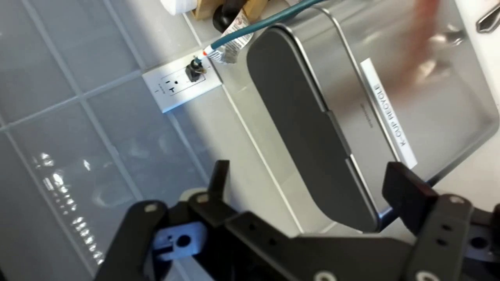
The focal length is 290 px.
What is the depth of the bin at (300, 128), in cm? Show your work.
Actual size ≈ 24.7 cm
Edges: (286, 148), (475, 54)
Apparent size = √((475 - 286)² + (148 - 54)²) = 211 px
Distance from the camera = focal length · actual size / apparent size = 290 · 24.7 / 211 = 33.9 cm
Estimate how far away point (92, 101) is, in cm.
44.8
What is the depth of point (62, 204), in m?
0.420
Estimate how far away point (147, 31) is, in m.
0.486
